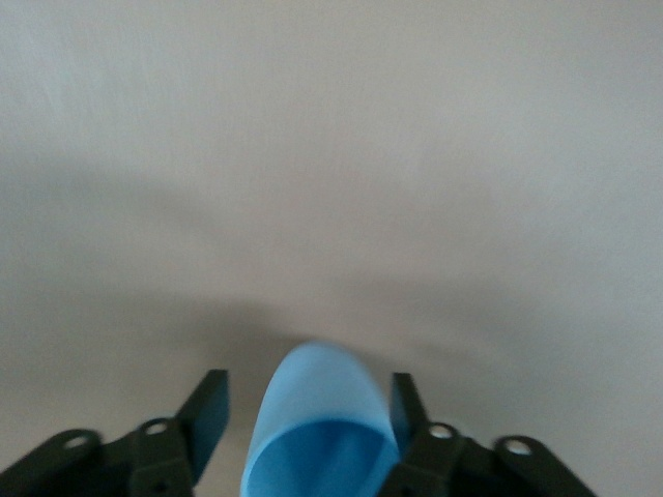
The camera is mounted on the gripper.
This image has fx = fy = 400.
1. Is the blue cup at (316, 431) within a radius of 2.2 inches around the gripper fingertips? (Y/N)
N
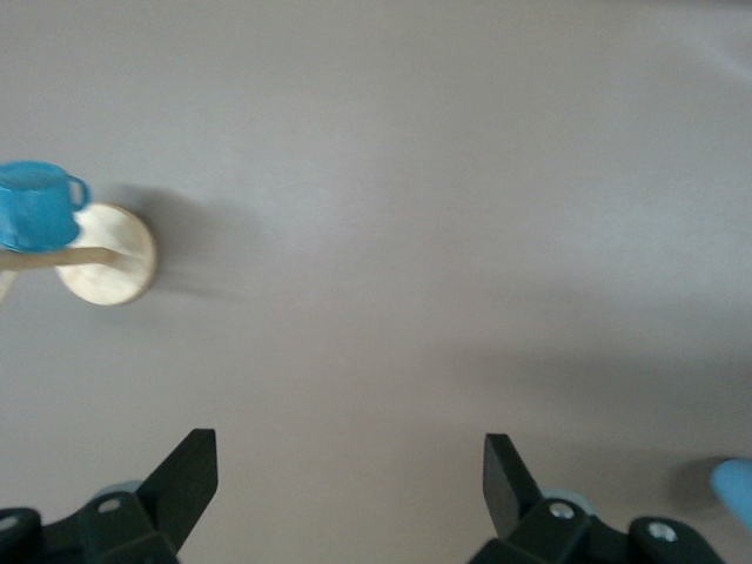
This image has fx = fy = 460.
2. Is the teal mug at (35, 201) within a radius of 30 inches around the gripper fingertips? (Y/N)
Y
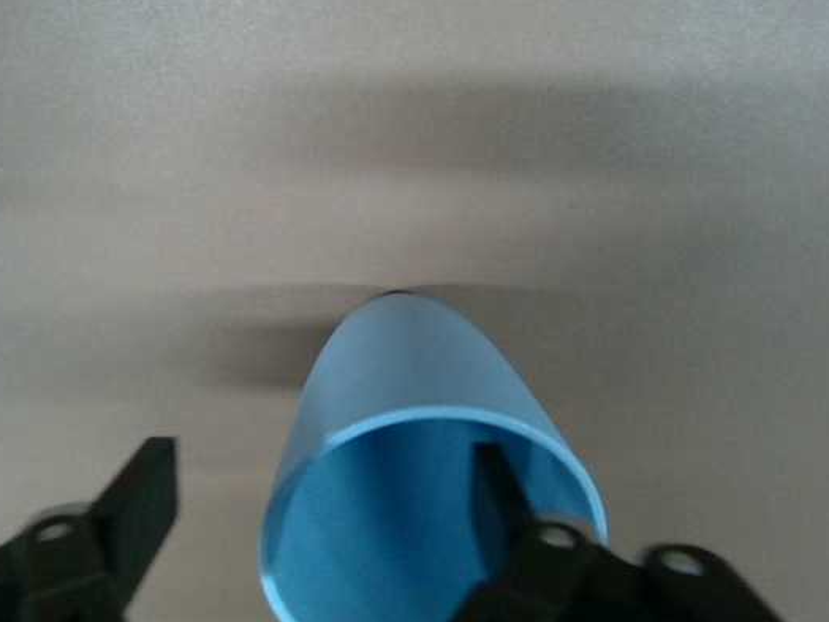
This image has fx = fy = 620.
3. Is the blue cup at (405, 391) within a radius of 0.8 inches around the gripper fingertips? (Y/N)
N
